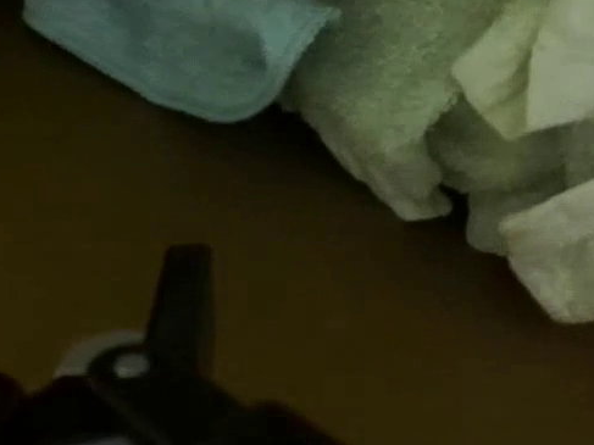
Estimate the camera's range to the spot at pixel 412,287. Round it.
11 inches

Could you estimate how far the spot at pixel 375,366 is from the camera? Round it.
9 inches

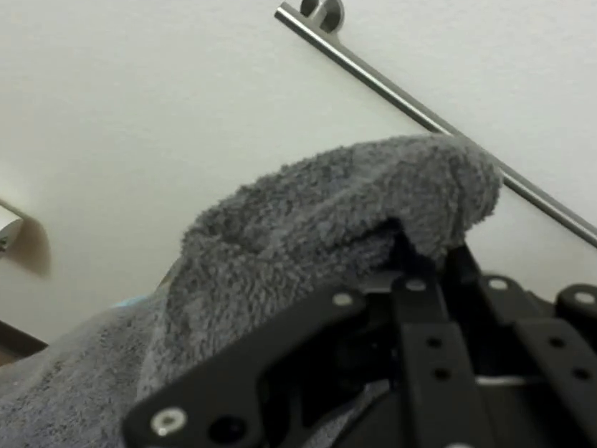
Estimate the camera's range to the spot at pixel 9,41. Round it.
29 inches

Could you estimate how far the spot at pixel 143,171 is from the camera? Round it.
32 inches

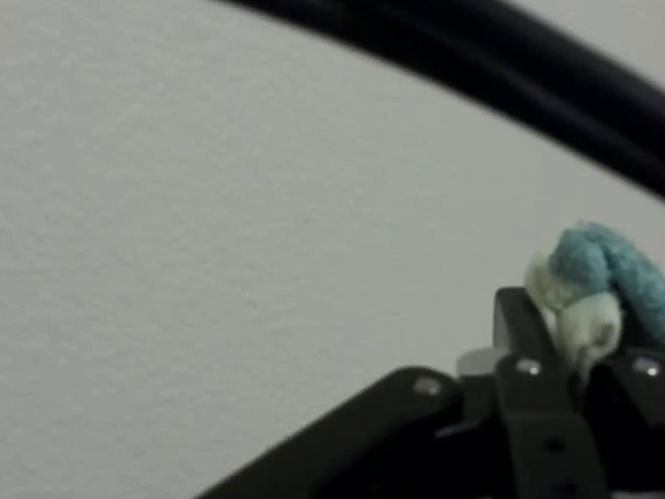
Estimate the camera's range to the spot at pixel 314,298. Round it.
18 inches

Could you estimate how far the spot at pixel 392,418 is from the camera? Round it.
4 inches

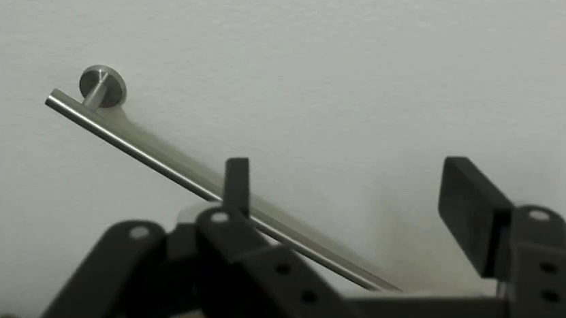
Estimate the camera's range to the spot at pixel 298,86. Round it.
21 inches

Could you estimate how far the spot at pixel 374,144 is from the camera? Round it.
22 inches

